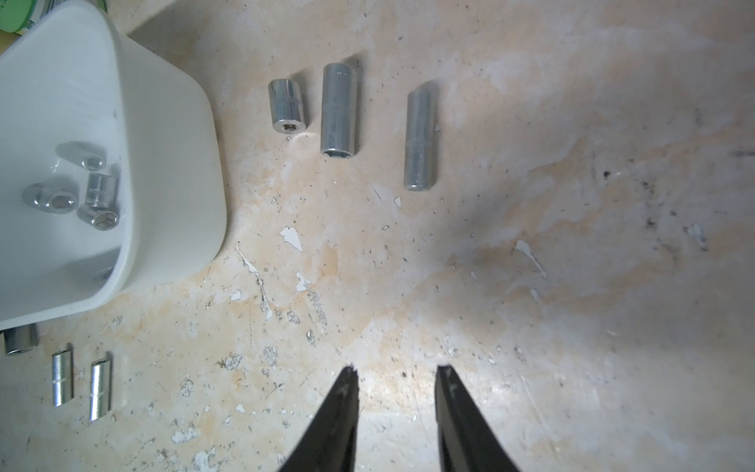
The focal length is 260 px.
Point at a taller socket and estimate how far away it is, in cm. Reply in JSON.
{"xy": [339, 74], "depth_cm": 14.8}
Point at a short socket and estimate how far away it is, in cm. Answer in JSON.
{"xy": [100, 184], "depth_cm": 23.5}
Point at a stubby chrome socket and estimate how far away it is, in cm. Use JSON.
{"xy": [287, 105], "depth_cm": 16.0}
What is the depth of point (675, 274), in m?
0.115
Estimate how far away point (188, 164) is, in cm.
16.7
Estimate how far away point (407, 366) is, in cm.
15.3
